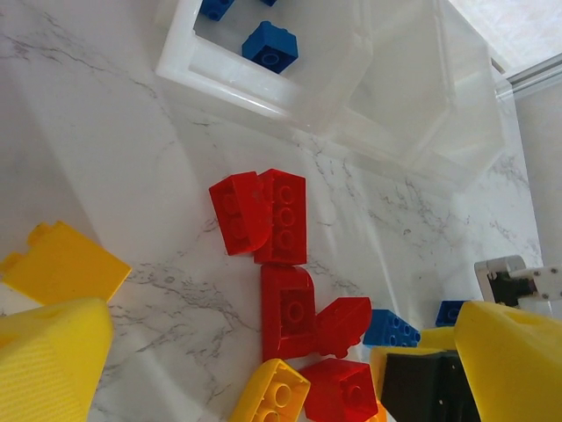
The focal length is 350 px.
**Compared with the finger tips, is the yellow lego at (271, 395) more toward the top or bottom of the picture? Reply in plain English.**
The yellow lego at (271, 395) is closer to the bottom edge than the finger tips.

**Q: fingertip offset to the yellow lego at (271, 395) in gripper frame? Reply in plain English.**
Go 0.7 cm left, 12.5 cm down and 5.5 cm forward.

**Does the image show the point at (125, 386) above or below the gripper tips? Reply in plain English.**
In the image, the point at (125, 386) is below the gripper tips.

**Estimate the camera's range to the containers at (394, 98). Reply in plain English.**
It's 35.0 cm away.

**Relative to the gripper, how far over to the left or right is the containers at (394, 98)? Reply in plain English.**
For the containers at (394, 98): 11.1 cm right.

